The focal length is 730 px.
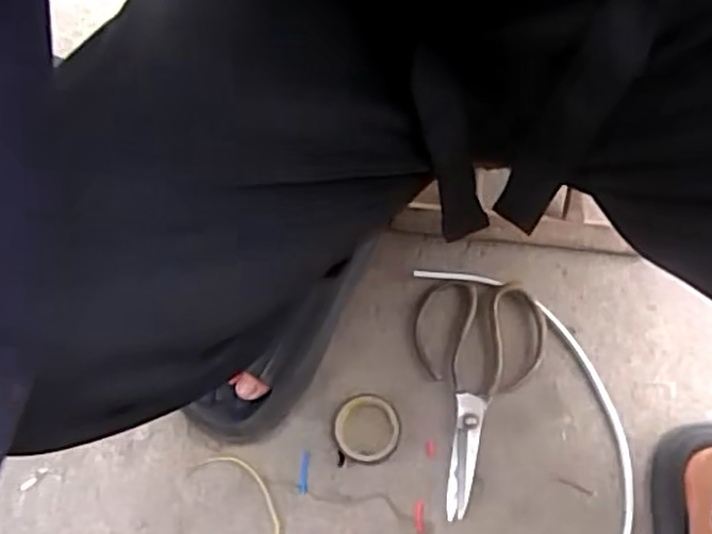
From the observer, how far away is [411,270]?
0.69 meters

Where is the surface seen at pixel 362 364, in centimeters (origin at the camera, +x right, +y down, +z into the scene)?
(0.6, 8.8, 66.6)

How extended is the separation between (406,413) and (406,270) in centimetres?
13.3

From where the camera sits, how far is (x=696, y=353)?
646mm

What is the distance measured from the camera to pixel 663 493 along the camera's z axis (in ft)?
1.96

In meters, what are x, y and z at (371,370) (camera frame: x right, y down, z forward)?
(0.014, 0.094, 0.663)

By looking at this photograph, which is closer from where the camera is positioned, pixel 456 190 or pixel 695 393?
pixel 456 190

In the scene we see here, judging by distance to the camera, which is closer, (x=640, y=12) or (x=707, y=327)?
(x=640, y=12)

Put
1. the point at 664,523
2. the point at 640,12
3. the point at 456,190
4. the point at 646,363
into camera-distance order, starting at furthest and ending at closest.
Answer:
1. the point at 646,363
2. the point at 664,523
3. the point at 456,190
4. the point at 640,12

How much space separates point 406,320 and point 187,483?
0.24 m

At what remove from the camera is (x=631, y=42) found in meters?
0.36

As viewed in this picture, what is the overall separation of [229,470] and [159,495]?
6.3 cm

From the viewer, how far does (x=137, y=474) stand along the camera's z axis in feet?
2.08

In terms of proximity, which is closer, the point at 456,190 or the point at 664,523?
the point at 456,190

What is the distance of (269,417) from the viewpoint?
2.036ft

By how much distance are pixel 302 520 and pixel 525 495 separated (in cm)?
18.8

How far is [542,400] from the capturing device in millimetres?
640

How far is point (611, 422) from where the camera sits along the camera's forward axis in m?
0.63

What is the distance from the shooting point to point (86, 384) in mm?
295

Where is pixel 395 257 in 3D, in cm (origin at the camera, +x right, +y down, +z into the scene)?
(3.7, -0.9, 69.2)

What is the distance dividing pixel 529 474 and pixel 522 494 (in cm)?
1.7

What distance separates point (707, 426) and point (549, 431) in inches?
5.04

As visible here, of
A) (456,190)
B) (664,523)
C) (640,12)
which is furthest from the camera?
(664,523)
